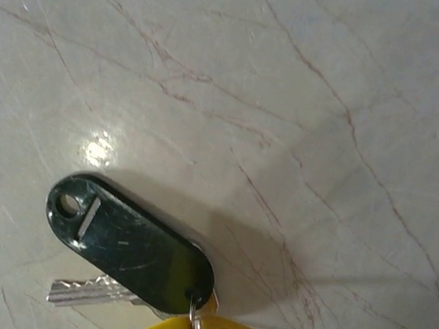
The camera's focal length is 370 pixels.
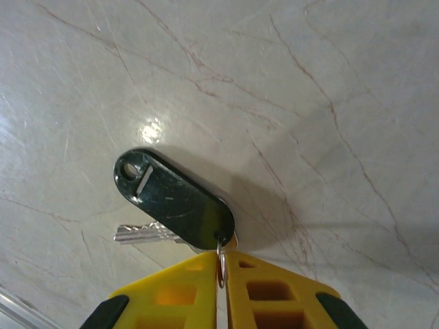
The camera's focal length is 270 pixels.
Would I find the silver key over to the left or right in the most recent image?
left

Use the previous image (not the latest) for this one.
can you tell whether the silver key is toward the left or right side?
left

